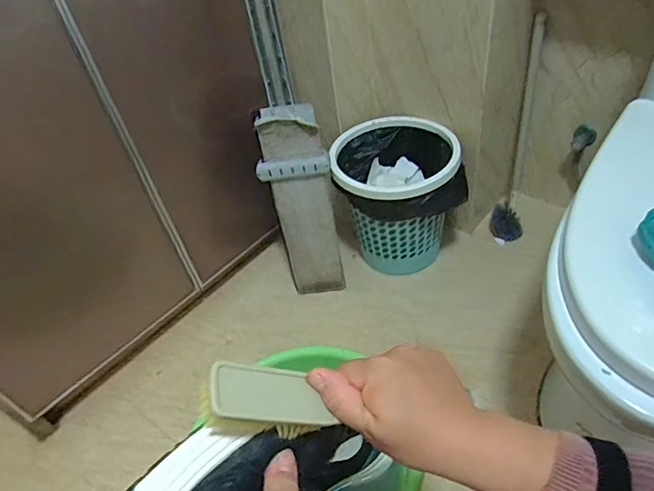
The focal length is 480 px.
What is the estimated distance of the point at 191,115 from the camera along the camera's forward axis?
3.491ft

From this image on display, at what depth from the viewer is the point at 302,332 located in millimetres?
1030

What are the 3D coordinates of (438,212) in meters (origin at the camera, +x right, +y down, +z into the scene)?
(0.233, -0.066, 0.989)

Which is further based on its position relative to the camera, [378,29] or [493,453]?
[378,29]

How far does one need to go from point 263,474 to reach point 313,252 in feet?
2.40

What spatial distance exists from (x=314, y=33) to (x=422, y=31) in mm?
204

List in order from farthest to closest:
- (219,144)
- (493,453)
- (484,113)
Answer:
(219,144) → (484,113) → (493,453)

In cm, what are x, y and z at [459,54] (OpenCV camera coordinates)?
(25.0, -35.3, 90.5)

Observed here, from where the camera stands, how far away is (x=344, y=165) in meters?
1.05

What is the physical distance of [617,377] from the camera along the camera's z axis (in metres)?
0.45

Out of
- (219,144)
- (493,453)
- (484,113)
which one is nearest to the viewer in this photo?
(493,453)

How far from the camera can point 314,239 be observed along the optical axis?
3.350 feet

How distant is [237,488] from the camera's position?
294 mm

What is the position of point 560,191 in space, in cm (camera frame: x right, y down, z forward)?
(57.0, -13.2, 112.7)

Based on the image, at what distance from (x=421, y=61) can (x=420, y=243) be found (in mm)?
363

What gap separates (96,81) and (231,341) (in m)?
0.53

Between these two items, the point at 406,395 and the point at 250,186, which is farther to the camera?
the point at 250,186

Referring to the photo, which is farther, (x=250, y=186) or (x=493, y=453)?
(x=250, y=186)

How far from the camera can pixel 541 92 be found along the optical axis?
1.03 metres

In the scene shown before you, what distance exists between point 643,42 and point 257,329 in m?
0.91

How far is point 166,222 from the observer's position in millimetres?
975

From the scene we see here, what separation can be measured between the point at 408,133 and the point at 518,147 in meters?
0.26

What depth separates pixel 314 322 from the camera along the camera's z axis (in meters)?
1.04
